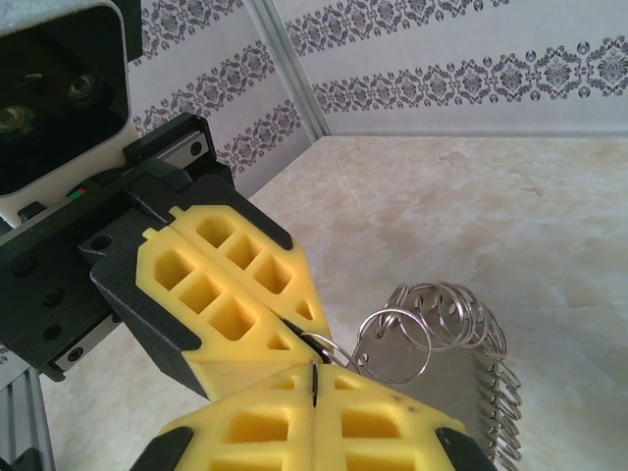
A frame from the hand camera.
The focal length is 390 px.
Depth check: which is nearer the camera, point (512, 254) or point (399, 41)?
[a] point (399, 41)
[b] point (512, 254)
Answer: [b]
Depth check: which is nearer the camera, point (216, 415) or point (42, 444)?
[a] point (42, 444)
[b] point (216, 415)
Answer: [b]
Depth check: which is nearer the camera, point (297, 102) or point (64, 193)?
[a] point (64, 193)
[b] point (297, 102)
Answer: [a]
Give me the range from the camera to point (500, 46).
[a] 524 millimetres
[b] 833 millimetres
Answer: [a]
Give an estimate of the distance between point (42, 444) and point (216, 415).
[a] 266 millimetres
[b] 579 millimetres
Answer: [b]
